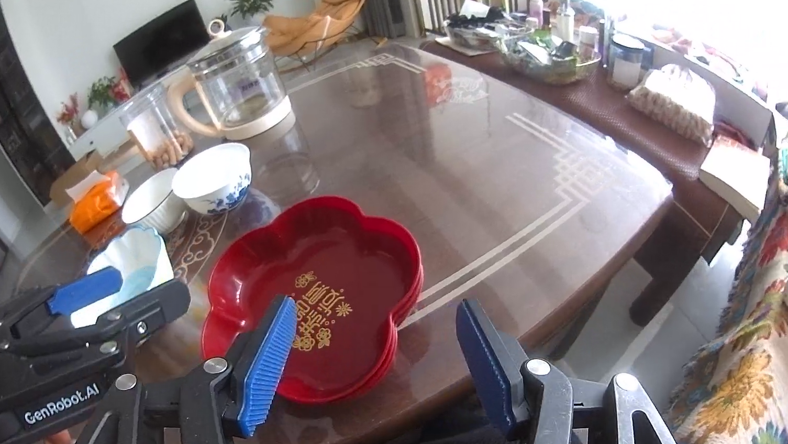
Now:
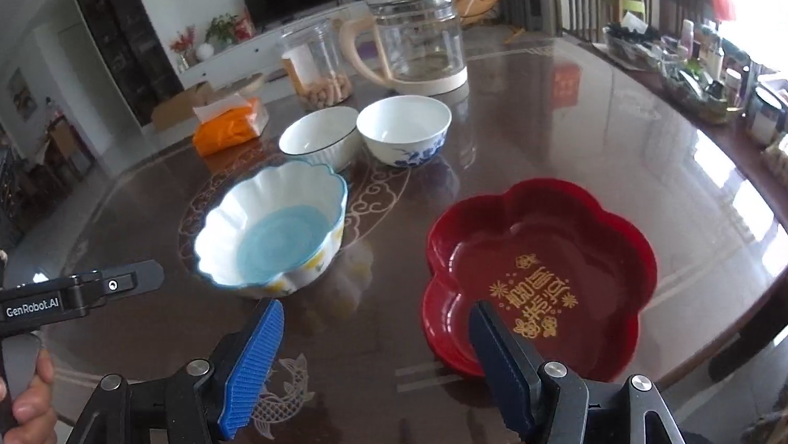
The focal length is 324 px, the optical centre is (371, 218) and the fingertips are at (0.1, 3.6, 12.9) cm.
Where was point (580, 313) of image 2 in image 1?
[354, 319]
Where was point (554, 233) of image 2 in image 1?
[330, 246]
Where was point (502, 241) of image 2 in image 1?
[286, 266]
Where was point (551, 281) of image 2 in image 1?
[326, 294]
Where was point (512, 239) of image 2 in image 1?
[294, 262]
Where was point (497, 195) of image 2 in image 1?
[265, 227]
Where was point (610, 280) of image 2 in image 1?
[386, 279]
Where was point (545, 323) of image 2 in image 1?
[319, 335]
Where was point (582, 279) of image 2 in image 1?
[356, 286]
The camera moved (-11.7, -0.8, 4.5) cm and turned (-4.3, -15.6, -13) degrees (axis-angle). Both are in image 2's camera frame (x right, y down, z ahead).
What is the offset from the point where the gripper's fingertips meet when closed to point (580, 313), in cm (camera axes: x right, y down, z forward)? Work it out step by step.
Match in image 1: (354, 319)
Lens distortion: too large to triangulate
Depth by eye ≈ 19.4 cm
Right of the camera ≈ 15.3 cm
Down from the camera ≈ 7.0 cm
From the fingertips = (right, down, depth) - fingertips = (15.3, 7.0, 19.4) - (0.1, 3.6, 12.9) = (15.2, 3.4, 6.5) cm
Between the fingers? no
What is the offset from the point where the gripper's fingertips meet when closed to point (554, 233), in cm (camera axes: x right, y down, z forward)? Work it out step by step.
Match in image 1: (330, 246)
Lens distortion: too large to triangulate
Depth by eye ≈ 24.7 cm
Right of the camera ≈ 15.7 cm
Down from the camera ≈ 1.2 cm
From the fingertips = (right, down, depth) - fingertips = (15.7, 1.2, 24.7) - (0.1, 3.6, 12.9) = (15.6, -2.4, 11.8) cm
Between the fingers? no
